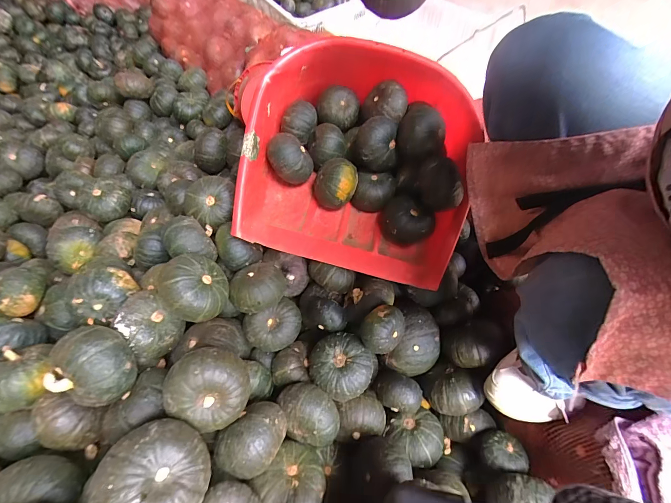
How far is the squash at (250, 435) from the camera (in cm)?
47.1
